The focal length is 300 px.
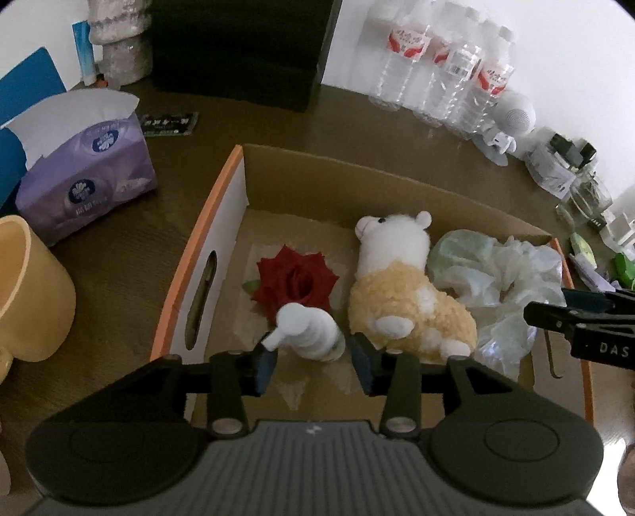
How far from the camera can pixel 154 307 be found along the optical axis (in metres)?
0.205

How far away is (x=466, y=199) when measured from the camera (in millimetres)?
230

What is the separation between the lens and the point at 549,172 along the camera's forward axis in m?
0.412

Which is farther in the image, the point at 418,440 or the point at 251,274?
the point at 251,274

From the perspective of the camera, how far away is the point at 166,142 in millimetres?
297

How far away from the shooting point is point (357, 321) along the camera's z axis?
190 millimetres

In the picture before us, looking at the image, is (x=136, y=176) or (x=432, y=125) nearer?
(x=136, y=176)

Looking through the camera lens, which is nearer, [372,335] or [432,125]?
[372,335]

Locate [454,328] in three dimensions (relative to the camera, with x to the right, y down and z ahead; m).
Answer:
(0.093, 0.041, 0.183)

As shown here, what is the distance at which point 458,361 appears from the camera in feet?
0.297

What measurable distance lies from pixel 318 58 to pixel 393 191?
21.2 centimetres

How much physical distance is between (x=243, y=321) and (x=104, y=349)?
0.376ft

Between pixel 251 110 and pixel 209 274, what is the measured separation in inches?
10.77

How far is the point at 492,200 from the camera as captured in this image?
14.45 inches

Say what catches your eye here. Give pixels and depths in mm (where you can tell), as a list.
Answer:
- open cardboard box (237, 186): 217 mm
- yellow mug (28, 293)
- purple tissue pack (87, 178): 185 mm
- crumpled clear plastic bag (500, 278)
- white pump bottle (310, 331): 132 mm

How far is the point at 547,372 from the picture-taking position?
214 millimetres

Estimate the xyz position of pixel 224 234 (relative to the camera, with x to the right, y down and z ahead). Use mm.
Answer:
(-66, -24, 207)

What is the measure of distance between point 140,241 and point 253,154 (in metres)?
0.125
